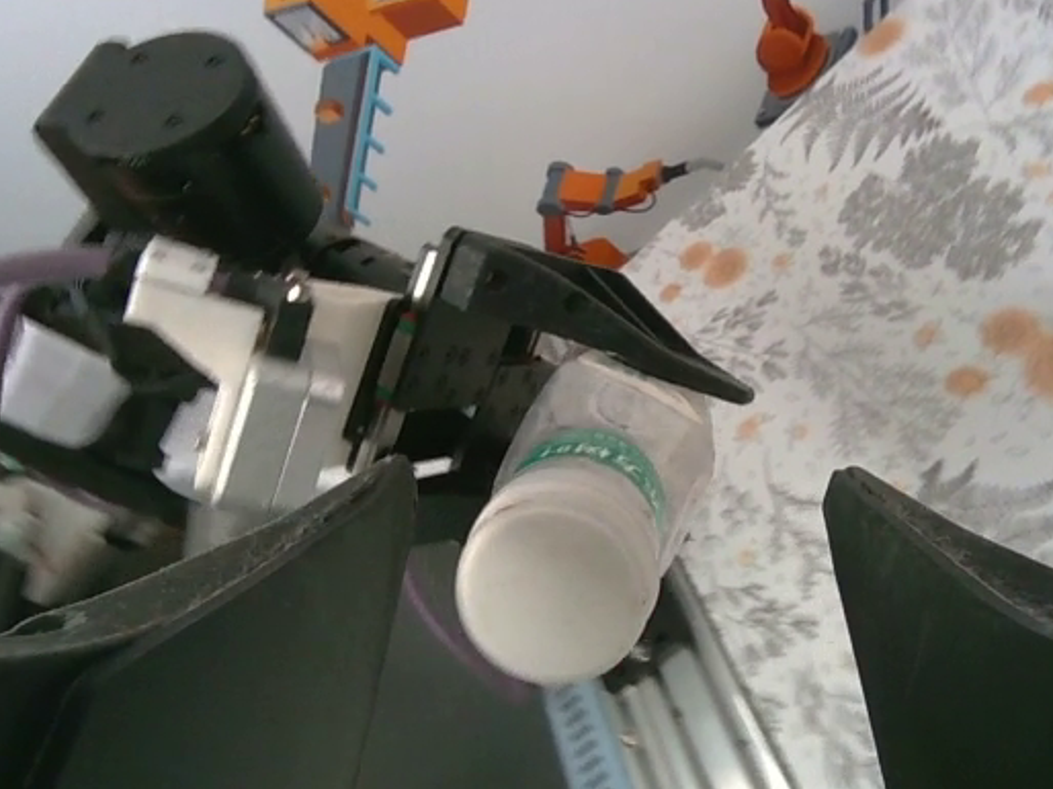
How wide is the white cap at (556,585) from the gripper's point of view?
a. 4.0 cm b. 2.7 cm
a

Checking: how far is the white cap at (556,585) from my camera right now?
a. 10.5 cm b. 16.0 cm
b

